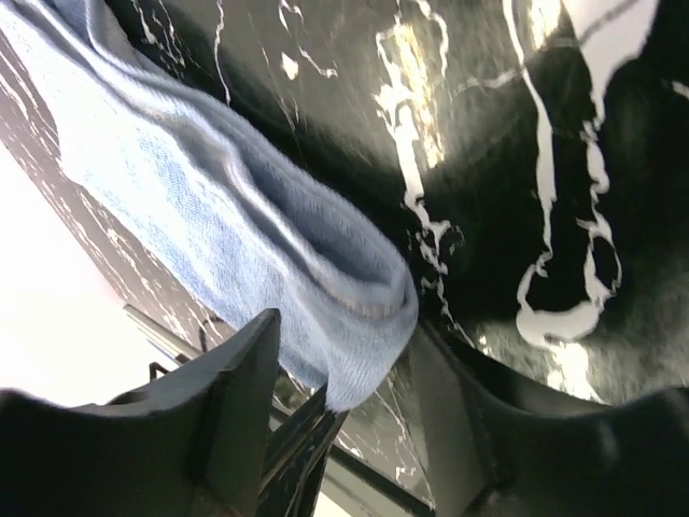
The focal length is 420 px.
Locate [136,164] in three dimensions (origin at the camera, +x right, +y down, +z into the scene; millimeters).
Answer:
(-90, -42, 177)

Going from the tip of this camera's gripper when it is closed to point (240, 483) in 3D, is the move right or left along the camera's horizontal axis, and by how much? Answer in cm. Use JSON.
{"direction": "left", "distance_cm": 2.3}

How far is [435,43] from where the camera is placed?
87 millimetres

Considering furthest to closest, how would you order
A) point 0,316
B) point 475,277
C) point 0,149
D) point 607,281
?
point 0,316 > point 0,149 > point 475,277 > point 607,281

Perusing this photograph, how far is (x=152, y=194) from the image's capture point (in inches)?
7.43

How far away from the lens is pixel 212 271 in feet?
0.661

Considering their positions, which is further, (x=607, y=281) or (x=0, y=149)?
(x=0, y=149)

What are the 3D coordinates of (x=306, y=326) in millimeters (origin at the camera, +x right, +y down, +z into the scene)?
(-17, 26, 170)

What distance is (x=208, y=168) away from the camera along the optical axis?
144 millimetres

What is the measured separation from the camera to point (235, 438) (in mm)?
91

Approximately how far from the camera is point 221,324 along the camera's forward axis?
338 millimetres

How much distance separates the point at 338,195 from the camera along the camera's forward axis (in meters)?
0.130

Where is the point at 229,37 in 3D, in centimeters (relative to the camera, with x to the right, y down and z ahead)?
(-3.7, -7.0, 12.9)

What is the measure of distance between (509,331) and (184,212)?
0.137 m

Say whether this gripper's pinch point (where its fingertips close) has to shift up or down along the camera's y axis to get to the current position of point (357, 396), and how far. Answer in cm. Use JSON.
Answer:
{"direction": "down", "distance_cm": 3.6}

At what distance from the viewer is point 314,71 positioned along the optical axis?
0.375 ft

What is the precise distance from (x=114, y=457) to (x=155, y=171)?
14.5 centimetres

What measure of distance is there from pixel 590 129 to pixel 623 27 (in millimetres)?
17

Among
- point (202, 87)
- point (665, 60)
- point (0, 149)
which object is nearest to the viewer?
point (665, 60)

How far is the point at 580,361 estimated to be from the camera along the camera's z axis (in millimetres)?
112

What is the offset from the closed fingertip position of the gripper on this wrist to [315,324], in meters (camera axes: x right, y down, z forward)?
(-0.010, 0.004, 0.008)

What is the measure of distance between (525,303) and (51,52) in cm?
18.8

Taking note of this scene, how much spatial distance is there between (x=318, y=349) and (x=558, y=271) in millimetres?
105

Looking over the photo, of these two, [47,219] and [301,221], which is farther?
[47,219]

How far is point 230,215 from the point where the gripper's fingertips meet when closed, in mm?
55

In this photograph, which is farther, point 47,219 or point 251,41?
point 47,219

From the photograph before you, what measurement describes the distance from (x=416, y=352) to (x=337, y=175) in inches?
2.45
